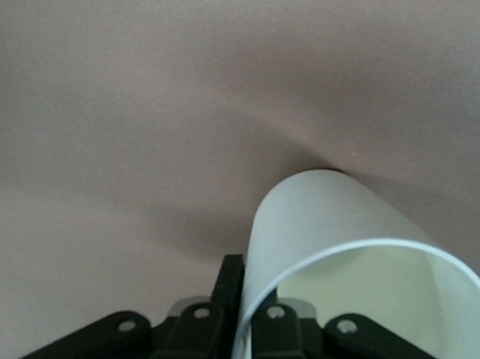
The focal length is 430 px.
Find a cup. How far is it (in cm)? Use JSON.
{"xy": [334, 250], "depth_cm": 11.3}
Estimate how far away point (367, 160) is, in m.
0.191
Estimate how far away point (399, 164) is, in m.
0.191
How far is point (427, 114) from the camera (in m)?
0.185
